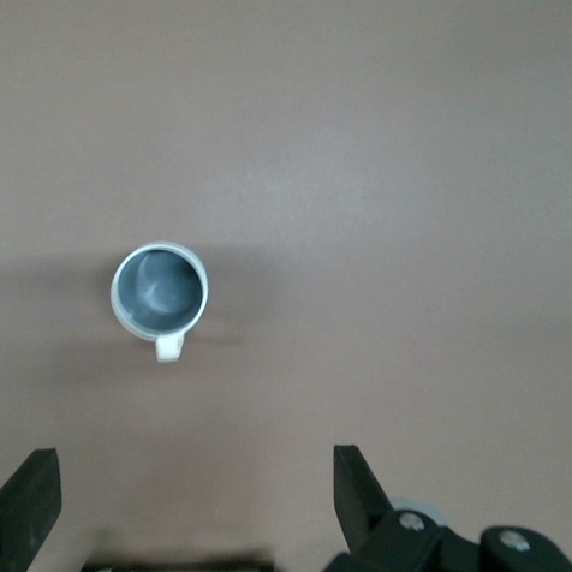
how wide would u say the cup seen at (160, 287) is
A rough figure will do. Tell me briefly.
Close to 90 mm.
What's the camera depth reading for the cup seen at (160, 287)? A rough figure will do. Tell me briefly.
Somewhere near 489 mm.
